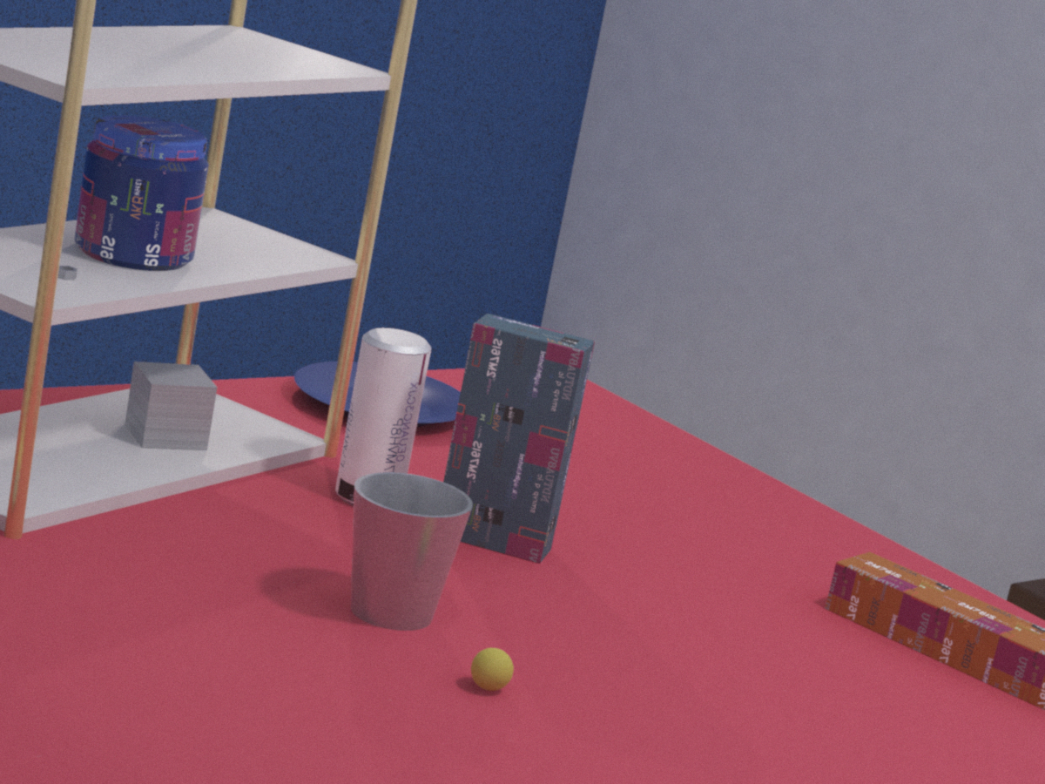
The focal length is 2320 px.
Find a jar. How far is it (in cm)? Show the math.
Location: (142, 193)
Endpoints: (131, 268), (153, 118)
Apparent size = sqrt((153 - 131)^2 + (268 - 118)^2) = 152 px
Actual size ≈ 11.7 cm
Distance = focal length * actual size / apparent size = 2320 * 11.7 / 152 = 178.6 cm
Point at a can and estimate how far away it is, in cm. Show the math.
Location: (383, 407)
Endpoints: (349, 413), (416, 425)
Apparent size = sqrt((416 - 349)^2 + (425 - 413)^2) = 68 px
Actual size ≈ 5.2 cm
Distance = focal length * actual size / apparent size = 2320 * 5.2 / 68 = 177.4 cm
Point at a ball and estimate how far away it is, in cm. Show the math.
Location: (492, 669)
Endpoints: (471, 669), (513, 669)
Apparent size = 513 - 471 = 42 px
Actual size ≈ 2.7 cm
Distance = focal length * actual size / apparent size = 2320 * 2.7 / 42 = 149.1 cm
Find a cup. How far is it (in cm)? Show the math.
Location: (403, 547)
Endpoints: (405, 629), (414, 475)
Apparent size = sqrt((414 - 405)^2 + (629 - 475)^2) = 154 px
Actual size ≈ 11.1 cm
Distance = focal length * actual size / apparent size = 2320 * 11.1 / 154 = 167.2 cm
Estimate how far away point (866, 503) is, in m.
4.660
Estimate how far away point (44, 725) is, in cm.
134.8
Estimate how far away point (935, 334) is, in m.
4.512
